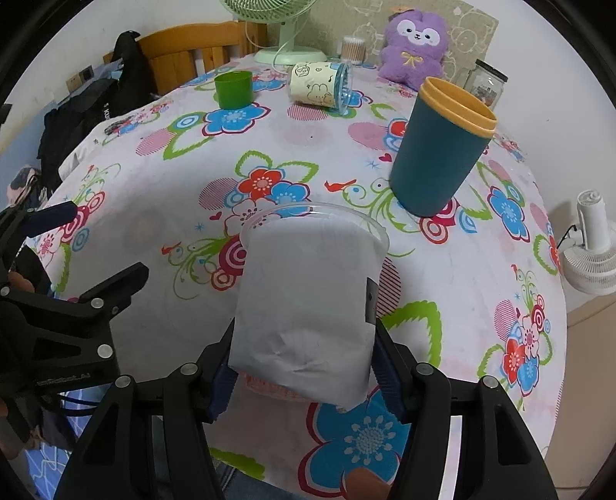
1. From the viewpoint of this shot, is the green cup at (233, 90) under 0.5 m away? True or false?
True.
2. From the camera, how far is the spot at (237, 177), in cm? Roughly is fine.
20 cm.
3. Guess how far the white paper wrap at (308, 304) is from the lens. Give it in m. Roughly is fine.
0.08 m.
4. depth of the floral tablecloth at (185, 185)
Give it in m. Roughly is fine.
0.19 m.
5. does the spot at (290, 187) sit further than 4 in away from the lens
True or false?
True.
